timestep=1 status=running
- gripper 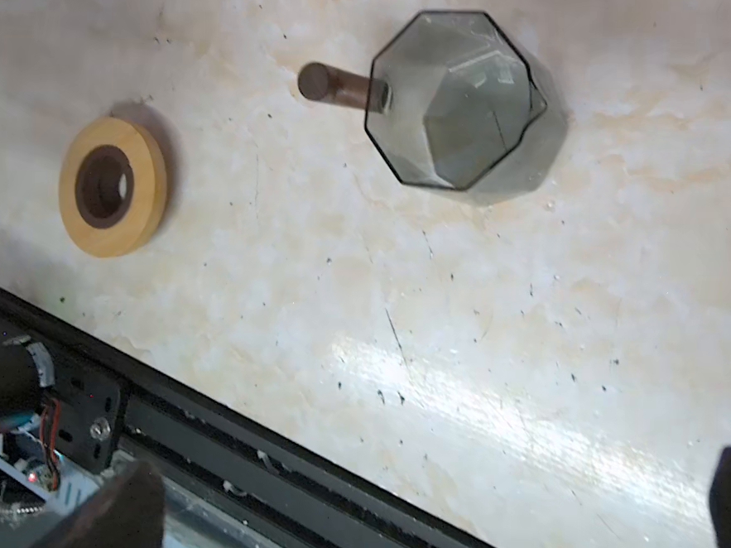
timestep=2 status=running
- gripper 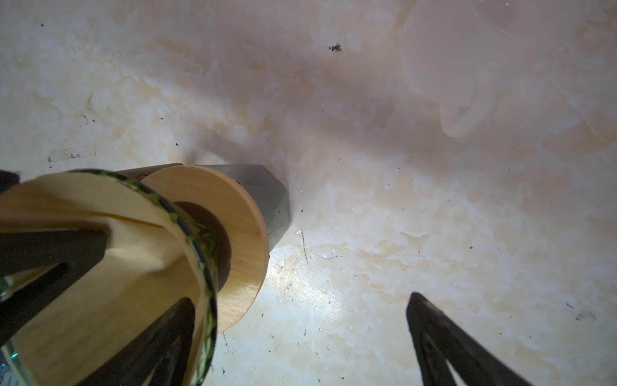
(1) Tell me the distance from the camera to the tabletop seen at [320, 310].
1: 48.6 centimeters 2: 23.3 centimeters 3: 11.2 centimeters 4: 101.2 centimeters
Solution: 2
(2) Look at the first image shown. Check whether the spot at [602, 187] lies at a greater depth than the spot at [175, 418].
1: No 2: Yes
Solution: 1
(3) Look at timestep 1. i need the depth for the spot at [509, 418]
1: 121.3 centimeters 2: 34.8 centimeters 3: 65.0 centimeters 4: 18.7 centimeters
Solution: 2
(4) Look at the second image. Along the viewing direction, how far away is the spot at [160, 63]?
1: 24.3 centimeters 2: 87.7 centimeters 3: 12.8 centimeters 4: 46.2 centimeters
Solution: 1
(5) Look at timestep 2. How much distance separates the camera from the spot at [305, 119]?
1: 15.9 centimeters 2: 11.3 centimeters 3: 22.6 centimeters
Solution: 3
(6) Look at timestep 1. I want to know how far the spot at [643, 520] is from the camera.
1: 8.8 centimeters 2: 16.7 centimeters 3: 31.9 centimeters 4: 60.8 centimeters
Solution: 3
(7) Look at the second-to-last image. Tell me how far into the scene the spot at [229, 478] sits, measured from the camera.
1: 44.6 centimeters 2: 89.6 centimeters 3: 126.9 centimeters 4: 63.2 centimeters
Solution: 1
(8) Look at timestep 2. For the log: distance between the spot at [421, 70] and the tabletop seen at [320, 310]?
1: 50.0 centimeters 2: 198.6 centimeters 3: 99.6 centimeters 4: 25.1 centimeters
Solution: 4
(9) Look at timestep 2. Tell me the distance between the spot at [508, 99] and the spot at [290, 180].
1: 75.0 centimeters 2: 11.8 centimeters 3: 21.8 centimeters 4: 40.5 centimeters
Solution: 3
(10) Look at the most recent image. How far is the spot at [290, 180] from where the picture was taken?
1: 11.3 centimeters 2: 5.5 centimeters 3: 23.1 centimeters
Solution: 3
